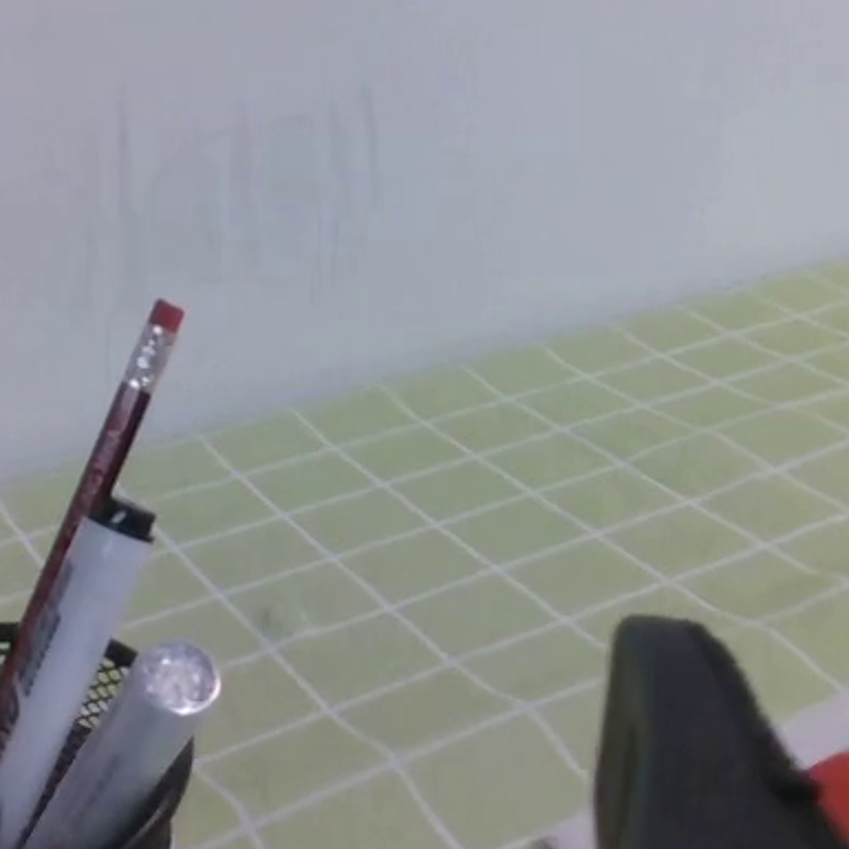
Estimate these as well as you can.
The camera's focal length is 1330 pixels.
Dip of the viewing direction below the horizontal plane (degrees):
26°
